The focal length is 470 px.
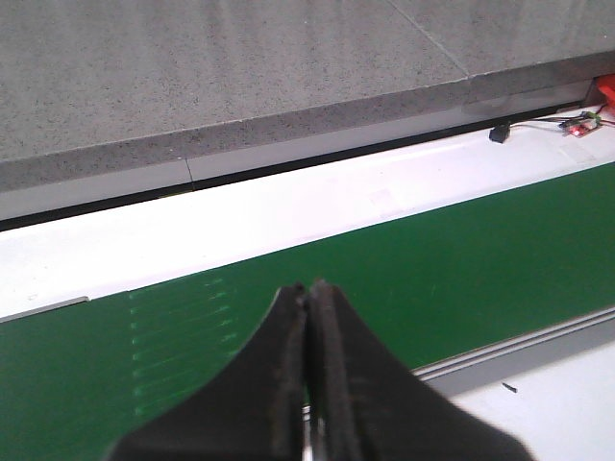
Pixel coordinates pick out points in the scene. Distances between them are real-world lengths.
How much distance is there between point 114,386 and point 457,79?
50.6 centimetres

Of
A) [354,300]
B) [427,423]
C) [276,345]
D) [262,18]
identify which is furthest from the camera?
[262,18]

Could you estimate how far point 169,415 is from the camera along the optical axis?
0.063m

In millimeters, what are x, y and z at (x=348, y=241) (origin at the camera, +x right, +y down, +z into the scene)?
(38, 31, 443)

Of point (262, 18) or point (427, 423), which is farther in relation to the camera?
point (262, 18)

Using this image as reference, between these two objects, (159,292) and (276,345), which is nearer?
(276,345)

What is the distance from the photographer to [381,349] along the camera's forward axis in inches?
3.38

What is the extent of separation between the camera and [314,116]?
1.890 feet

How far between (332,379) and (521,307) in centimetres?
35.1

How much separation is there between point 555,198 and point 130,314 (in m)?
0.413

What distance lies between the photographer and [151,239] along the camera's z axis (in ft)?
1.814

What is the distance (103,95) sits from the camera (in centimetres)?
60.9

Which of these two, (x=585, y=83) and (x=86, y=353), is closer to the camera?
(x=86, y=353)

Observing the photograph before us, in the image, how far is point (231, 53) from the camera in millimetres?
682

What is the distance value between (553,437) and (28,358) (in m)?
0.420

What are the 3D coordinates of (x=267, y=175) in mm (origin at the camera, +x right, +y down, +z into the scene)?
(-55, -45, 630)

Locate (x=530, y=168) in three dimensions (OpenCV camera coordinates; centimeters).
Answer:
(28.6, -5.2, 61.0)

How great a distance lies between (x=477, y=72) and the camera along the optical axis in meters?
0.605

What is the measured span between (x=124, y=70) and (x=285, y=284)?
42.6 centimetres

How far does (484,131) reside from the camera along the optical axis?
675mm

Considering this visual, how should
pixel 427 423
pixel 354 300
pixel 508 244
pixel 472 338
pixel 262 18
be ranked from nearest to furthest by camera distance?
pixel 427 423
pixel 472 338
pixel 354 300
pixel 508 244
pixel 262 18

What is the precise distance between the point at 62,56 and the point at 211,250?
404mm

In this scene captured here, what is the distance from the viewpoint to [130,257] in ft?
1.751
